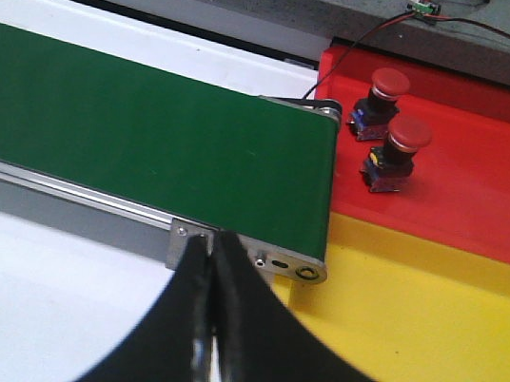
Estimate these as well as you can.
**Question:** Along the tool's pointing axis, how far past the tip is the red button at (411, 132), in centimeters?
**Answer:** 29.5 centimeters.

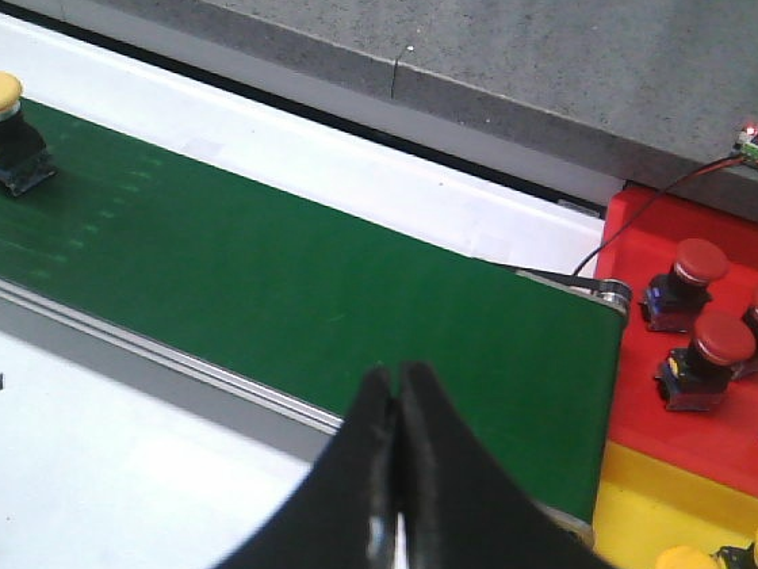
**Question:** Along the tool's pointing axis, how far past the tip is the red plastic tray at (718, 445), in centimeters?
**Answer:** 28.8 centimeters.

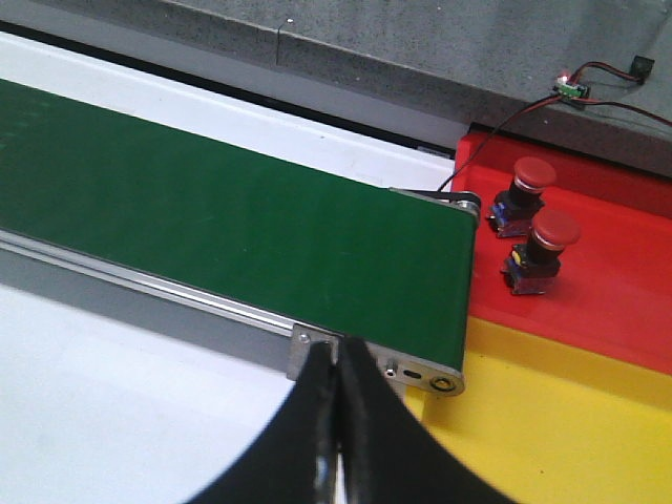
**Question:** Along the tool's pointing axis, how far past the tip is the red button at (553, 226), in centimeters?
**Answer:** 29.7 centimeters.

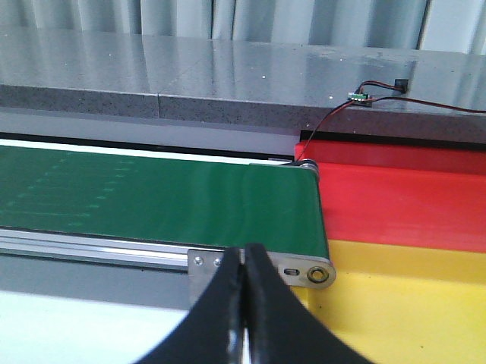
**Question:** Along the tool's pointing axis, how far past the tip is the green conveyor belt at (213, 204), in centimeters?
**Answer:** 21.8 centimeters.

